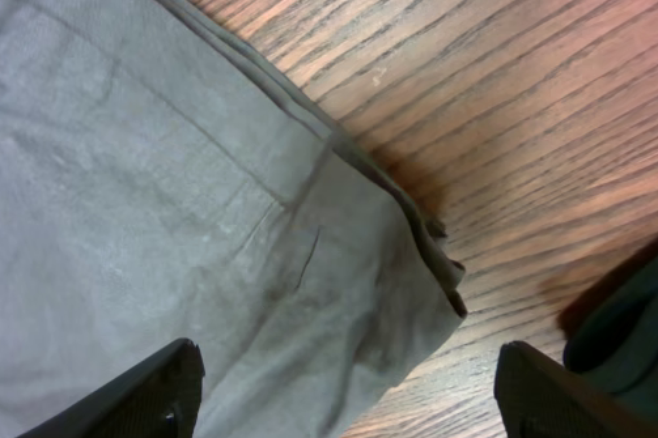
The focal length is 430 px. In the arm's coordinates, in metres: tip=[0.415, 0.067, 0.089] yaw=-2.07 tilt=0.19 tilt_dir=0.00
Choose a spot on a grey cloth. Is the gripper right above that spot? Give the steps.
Grey cloth: at (164, 208)
Going straight down, the gripper lands at: (369, 232)
Gap right in the image ≈ -0.095 m
Gap up in the image ≈ 0.007 m
Image right, in the arm's axes = (cos(yaw), sin(yaw)) = (cos(-2.07), sin(-2.07)) = (-0.479, -0.878)
Image up, in the arm's axes = (-sin(yaw), cos(yaw)) = (0.878, -0.479)
Move = gap right · image right + gap up · image up = -0.095 · (-0.479, -0.878) + 0.007 · (0.878, -0.479) = (0.052, 0.080) m
Goal = tip + move = (0.415, 0.067) + (0.052, 0.080) = (0.467, 0.147) m
Distance to move = √(0.052² + 0.080²) = 0.095 m
Lined up (within 0.02 m)? 0.095 ≥ 0.02, so no
